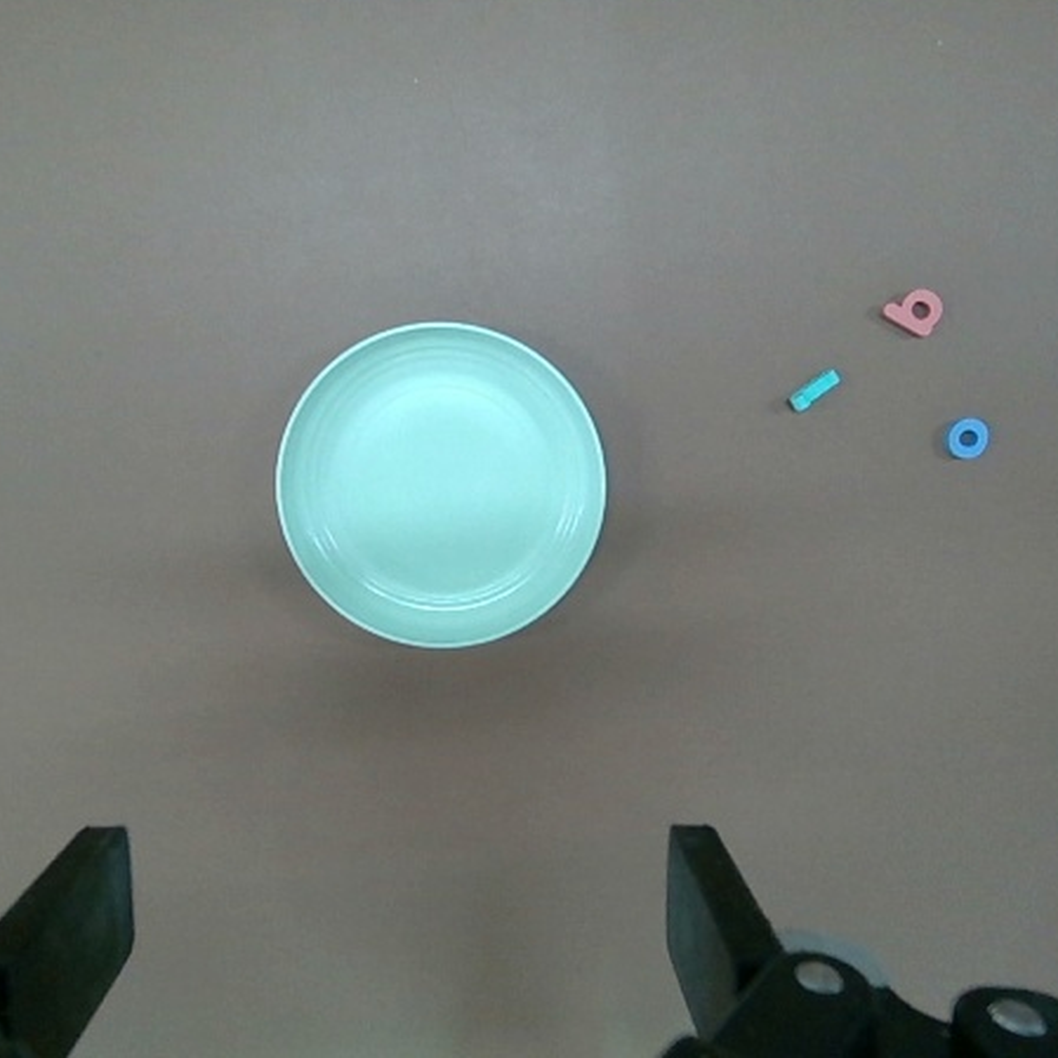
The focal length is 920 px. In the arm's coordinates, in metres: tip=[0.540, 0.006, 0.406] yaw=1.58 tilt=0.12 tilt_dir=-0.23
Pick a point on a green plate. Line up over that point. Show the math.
Green plate: at (439, 479)
Where the gripper would land: (461, 468)
Error right in the image ≈ -0.014 m
Error up in the image ≈ -0.007 m
Image right, in the arm's axes = (cos(yaw), sin(yaw)) = (cos(1.58), sin(1.58)) = (-0.009, 1.000)
Image up, in the arm's axes = (-sin(yaw), cos(yaw)) = (-1.000, -0.009)
Move = error right * image right + error up * image up = -0.014 * (-0.009, 1.000) + (-0.007) * (-1.000, -0.009) = (0.007, -0.014) m
Target = tip + move = (0.540, 0.006) + (0.007, -0.014) = (0.547, -0.008) m
Length of the move = sqrt(0.007^2 + (-0.014)^2) = 0.016 m
Lined up before the move (within 0.02 m)? 0.016 < 0.02, so yes
